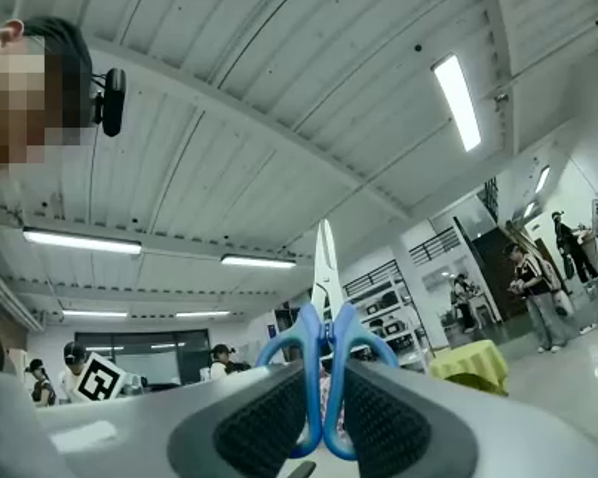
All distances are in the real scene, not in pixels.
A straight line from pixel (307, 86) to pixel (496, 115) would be 2.34 metres long.
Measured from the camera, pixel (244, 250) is 3.38 metres away.
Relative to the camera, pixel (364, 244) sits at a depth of 4.05 metres.
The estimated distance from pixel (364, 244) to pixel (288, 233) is 1.54 metres.
